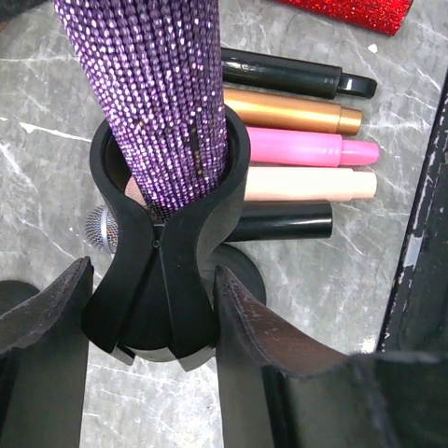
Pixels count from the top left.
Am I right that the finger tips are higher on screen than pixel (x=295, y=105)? No.
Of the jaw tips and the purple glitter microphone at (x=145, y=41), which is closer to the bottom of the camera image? The jaw tips are nearer the bottom of the camera image than the purple glitter microphone at (x=145, y=41).
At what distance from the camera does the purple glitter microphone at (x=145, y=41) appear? Depth: 8.8 centimetres.
